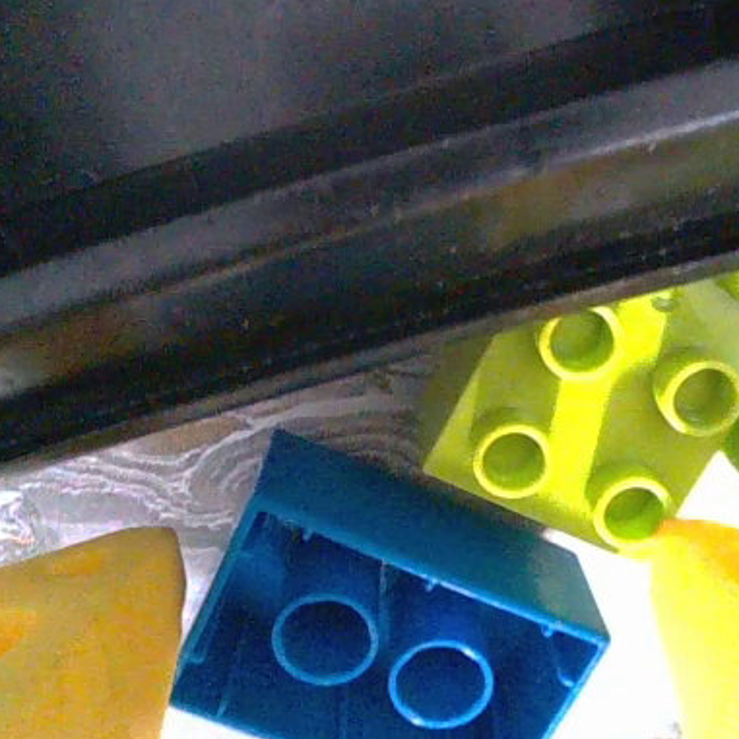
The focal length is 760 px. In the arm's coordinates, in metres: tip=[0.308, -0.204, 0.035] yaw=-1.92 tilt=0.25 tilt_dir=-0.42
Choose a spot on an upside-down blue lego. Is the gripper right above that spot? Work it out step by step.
Upside-down blue lego: at (394, 590)
Where the gripper would land: (413, 566)
Error right in the image ≈ -0.003 m
Error up in the image ≈ -0.010 m
Image right, in the arm's axes = (cos(yaw), sin(yaw)) = (cos(-1.92), sin(-1.92)) = (-0.342, -0.940)
Image up, in the arm's axes = (-sin(yaw), cos(yaw)) = (0.940, -0.342)
Move = error right · image right + error up · image up = -0.003 · (-0.342, -0.940) + (-0.010) · (0.940, -0.342) = (-0.008, 0.006) m
Goal = tip + move = (0.308, -0.204) + (-0.008, 0.006) = (0.300, -0.198) m
Distance to move = √((-0.008)² + 0.006²) = 0.010 m
Lined up (within 0.02 m)? 0.010 < 0.02, so yes
